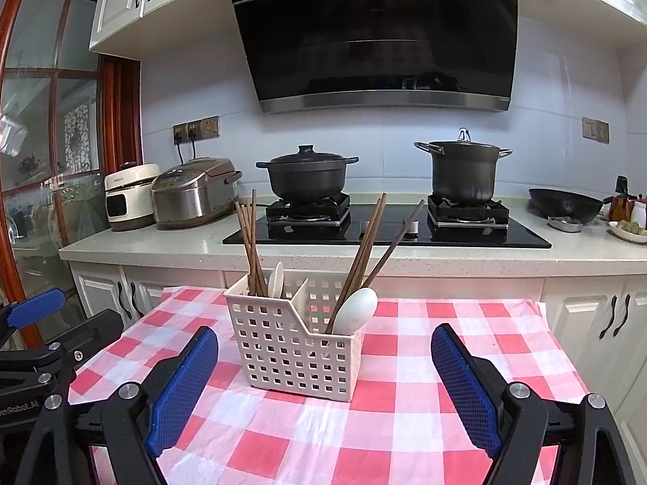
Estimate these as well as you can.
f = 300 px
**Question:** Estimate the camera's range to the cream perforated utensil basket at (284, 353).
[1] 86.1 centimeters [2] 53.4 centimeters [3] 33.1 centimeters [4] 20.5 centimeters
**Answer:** 3

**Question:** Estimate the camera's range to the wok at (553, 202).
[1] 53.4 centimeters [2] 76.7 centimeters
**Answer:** 2

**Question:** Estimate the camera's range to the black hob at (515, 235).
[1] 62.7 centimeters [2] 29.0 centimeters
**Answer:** 1

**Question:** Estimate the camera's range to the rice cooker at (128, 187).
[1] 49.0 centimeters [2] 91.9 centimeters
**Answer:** 2

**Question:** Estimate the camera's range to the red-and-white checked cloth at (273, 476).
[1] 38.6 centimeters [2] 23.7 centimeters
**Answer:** 2

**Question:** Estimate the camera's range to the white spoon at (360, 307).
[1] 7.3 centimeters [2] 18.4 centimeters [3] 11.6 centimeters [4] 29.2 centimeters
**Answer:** 4

